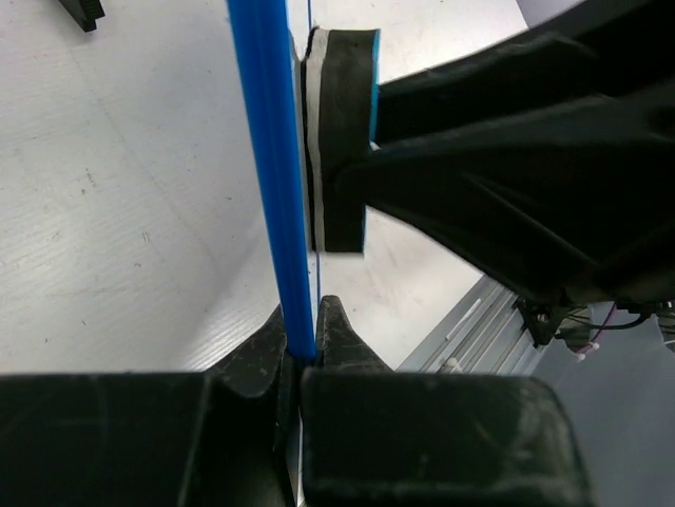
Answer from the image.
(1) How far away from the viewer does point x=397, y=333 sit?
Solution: Roughly 381 millimeters.
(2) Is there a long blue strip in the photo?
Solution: Yes, a long blue strip is in view.
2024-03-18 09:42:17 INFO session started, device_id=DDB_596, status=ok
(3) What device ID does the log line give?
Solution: The device ID in the log line is DDB_596.
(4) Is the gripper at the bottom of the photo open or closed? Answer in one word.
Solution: Closed
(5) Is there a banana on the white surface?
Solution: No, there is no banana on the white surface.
